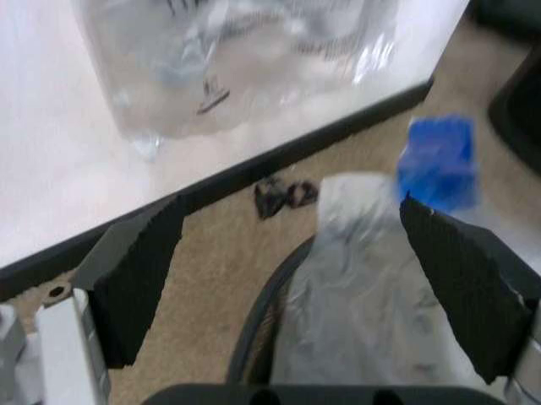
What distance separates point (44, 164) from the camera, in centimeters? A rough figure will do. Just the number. 29
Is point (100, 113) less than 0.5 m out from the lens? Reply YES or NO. YES.
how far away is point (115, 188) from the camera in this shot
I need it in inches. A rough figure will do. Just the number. 14
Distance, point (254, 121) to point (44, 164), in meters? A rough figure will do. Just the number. 0.26
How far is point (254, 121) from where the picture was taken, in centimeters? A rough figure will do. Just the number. 41
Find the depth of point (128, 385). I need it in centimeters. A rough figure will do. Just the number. 36
